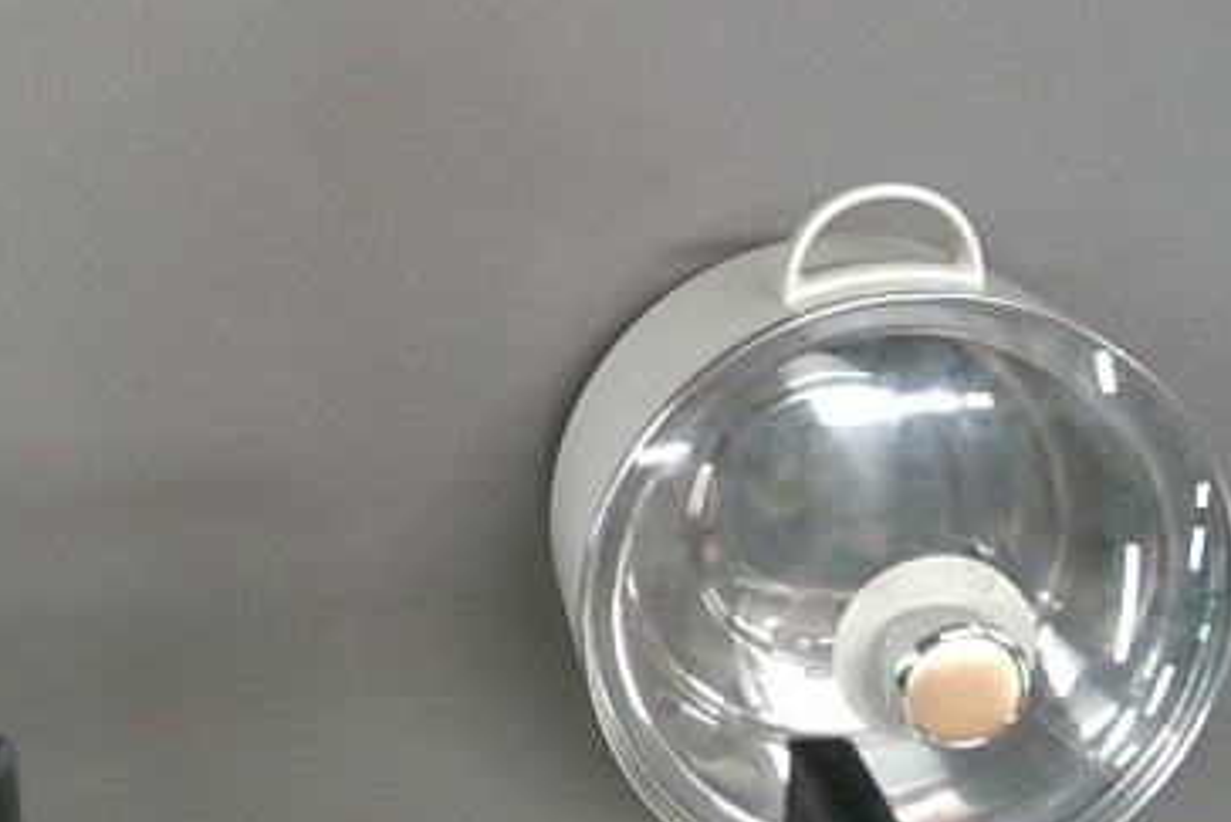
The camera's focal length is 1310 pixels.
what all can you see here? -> there's a light grey pot with a clear glass lid on a grey surface, plus bits of the black gripper at the bottom edge.
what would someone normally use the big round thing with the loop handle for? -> cooking food
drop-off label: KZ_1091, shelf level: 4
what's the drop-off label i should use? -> the drop-off label is KZ_1091.
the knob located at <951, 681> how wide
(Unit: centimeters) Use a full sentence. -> The knob located at <951, 681> has a width of 4.2 cm.
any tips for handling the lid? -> lift it gently by the knob, it's glass
